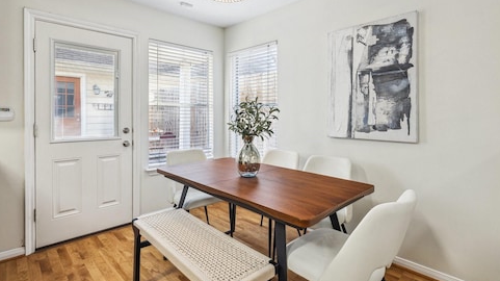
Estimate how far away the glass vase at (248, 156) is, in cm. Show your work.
Edges: (248, 135), (248, 177)
Physical span ≈ 31.3 cm
Span in the image = 177 − 135 = 42 px
Focal length ≈ 270 px
Distance from the camera = focal length × physical span ÷ span in the image = 270 × 31.3 ÷ 42 = 201.2 cm
